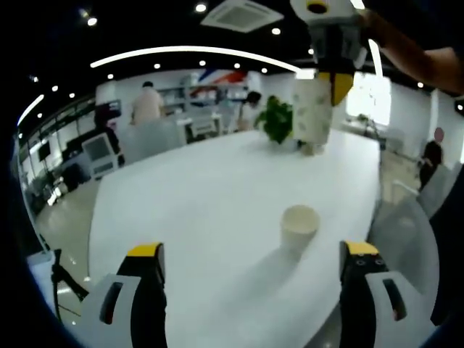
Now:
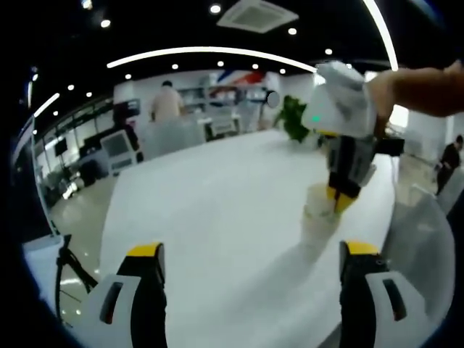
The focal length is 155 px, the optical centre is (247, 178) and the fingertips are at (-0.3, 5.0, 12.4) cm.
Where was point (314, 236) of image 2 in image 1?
[299, 235]
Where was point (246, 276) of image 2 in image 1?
[235, 276]
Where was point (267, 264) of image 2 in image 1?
[255, 264]
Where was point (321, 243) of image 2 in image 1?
[306, 241]
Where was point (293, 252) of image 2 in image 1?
[281, 250]
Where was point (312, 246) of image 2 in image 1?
[298, 245]
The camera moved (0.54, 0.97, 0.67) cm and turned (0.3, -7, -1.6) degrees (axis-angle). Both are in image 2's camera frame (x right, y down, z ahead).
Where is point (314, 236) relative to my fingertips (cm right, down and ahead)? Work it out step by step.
In image 1: (299, 235)
Lens distortion: too large to triangulate
Estimated depth ≈ 24.2 cm
Right of the camera ≈ 11.8 cm
Down from the camera ≈ 10.2 cm
From the fingertips = (right, down, depth) - fingertips = (11.8, 10.2, 24.2) - (-0.3, 5.0, 12.4) = (12.1, 5.2, 11.8) cm
Is that point where the fingertips would close? no
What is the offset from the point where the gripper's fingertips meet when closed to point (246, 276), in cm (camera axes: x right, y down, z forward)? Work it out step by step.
In image 1: (235, 276)
Lens distortion: too large to triangulate
Estimated depth ≈ 24.7 cm
Right of the camera ≈ -0.4 cm
Down from the camera ≈ 18.3 cm
From the fingertips = (right, down, depth) - fingertips = (-0.4, 18.3, 24.7) - (-0.3, 5.0, 12.4) = (-0.1, 13.3, 12.3) cm
Is that point where the fingertips would close? no
